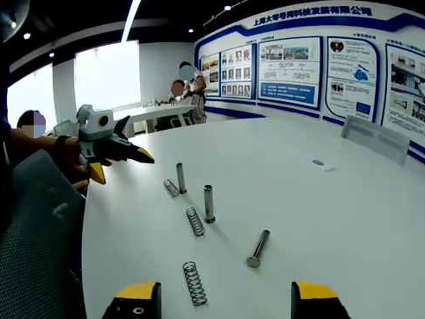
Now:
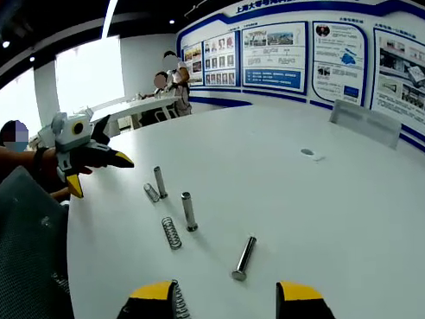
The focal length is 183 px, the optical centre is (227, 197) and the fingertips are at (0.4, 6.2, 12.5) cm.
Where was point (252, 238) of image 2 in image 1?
[266, 231]
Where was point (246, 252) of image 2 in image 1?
[260, 243]
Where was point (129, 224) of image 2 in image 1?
[148, 214]
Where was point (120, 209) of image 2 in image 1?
[139, 201]
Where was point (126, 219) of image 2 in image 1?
[145, 210]
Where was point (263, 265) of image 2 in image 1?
[274, 257]
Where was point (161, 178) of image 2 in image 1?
[182, 174]
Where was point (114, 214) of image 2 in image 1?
[133, 205]
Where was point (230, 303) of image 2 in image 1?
[243, 286]
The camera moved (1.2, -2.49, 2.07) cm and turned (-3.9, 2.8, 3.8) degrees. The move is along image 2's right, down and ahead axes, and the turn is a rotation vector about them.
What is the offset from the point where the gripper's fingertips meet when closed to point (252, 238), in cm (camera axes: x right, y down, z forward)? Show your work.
Match in image 1: (266, 231)
Lens distortion: small
Corrected for the turn = (266, 231) rotated by (3.9, -2.8, -3.8) degrees = (258, 216)
Shift in y = 216 - 238 = -22 px
Pixels from centre = 216 - 197 = 19 px
Depth = (focal length * move down - pixels from centre * move ahead) / shift = (183 * (-2.49) - 19 * 2.07) / (-22) = (-455.67 - 39.33) / (-22) = -495 / (-22) = 22.5 cm
Right of the camera ~ 3.2 cm
Down from the camera ~ 5.2 cm
Offset = (right, down, depth) - fingertips = (3.2, 5.2, 22.5) - (0.4, 6.2, 12.5) = (2.8, -1.0, 10.0) cm
Between the fingers? no
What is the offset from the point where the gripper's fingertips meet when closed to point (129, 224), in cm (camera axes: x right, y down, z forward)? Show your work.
Match in image 1: (148, 214)
Lens distortion: too large to triangulate
Depth ~ 25.9 cm
Right of the camera ~ -15.6 cm
Down from the camera ~ 4.3 cm
Offset = (right, down, depth) - fingertips = (-15.6, 4.3, 25.9) - (0.4, 6.2, 12.5) = (-16.0, -1.9, 13.4) cm
Between the fingers? no
